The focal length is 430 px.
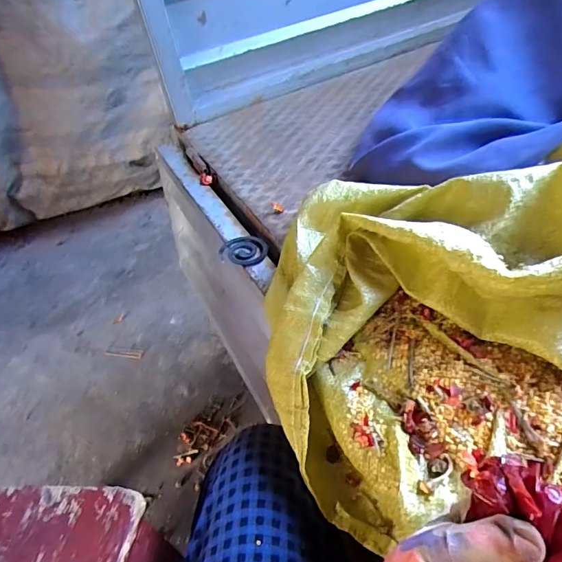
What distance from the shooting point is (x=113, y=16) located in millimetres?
1335

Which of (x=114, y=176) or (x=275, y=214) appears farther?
(x=114, y=176)

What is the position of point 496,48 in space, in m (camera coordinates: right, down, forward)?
(0.320, -0.345, 0.637)

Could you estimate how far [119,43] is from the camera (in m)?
1.41

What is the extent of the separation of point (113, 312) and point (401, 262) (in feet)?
4.32

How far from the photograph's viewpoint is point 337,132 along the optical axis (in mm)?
745

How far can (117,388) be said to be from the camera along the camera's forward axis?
1.23 m

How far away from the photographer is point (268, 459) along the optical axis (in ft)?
1.45

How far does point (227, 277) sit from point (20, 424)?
97.2 centimetres

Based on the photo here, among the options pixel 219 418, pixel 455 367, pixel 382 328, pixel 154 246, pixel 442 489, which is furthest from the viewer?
pixel 154 246

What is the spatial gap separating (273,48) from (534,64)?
0.49m

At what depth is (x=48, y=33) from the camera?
53.77 inches

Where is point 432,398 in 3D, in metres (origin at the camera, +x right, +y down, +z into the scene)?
(0.129, 0.100, 0.364)

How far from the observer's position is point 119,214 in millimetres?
2227

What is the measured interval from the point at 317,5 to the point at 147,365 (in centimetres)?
102.8

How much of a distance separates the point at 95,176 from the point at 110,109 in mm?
432

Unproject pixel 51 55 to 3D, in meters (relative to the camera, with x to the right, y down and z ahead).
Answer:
(-0.780, -0.768, 1.458)

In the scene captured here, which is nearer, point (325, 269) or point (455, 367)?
point (455, 367)

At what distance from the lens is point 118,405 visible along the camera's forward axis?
3.859 feet

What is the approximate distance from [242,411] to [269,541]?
70.8cm

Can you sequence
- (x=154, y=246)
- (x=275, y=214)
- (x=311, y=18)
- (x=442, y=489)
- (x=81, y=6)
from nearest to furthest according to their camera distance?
1. (x=442, y=489)
2. (x=275, y=214)
3. (x=311, y=18)
4. (x=81, y=6)
5. (x=154, y=246)

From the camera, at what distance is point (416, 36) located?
3.203 feet

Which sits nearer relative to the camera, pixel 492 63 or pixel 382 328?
pixel 382 328
